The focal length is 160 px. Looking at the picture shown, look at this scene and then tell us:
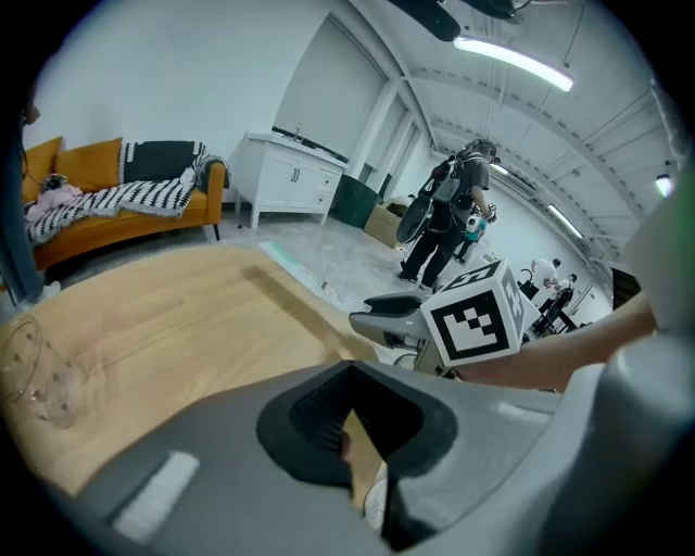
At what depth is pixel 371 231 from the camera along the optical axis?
2456mm

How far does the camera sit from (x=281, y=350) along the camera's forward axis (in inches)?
8.05

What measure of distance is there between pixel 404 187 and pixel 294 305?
4900 mm

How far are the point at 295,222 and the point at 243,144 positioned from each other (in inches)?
38.38

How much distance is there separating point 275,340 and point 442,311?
0.687 feet

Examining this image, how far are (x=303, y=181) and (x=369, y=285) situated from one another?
1.178m

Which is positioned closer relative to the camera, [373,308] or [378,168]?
[373,308]

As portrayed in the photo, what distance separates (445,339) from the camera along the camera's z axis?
4.78 inches

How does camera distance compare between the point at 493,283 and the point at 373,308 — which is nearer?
the point at 493,283

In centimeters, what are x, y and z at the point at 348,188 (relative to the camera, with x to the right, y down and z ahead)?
(-2.7, -131.0, 214.9)

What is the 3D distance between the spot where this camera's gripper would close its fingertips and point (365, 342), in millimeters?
171

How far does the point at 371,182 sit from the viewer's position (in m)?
3.340

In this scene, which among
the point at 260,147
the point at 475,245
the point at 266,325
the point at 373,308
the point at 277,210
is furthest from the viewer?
the point at 475,245

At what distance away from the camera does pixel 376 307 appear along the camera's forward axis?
0.862 feet

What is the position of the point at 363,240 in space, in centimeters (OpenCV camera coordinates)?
(17.8, -53.7, 215.6)

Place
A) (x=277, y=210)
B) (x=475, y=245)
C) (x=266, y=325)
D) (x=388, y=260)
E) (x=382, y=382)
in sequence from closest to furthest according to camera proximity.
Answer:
1. (x=382, y=382)
2. (x=266, y=325)
3. (x=277, y=210)
4. (x=388, y=260)
5. (x=475, y=245)

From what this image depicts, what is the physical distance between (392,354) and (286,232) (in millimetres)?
1378

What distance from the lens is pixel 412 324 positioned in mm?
163

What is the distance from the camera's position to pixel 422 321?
6.19 inches

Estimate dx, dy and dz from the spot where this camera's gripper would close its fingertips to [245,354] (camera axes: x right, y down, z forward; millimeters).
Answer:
(-140, 41, 68)

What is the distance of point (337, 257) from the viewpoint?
147.0 centimetres

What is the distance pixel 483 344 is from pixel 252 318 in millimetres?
277

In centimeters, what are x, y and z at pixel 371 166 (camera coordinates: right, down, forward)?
(45.6, -237.4, 300.1)

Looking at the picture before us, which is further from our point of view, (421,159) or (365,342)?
(421,159)

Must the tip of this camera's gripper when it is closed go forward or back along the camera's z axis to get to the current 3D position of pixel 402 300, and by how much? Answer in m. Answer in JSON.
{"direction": "forward", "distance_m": 0.125}

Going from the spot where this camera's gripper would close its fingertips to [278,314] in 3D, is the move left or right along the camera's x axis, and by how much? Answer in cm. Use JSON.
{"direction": "left", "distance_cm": 12.2}

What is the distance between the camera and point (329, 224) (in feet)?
7.133
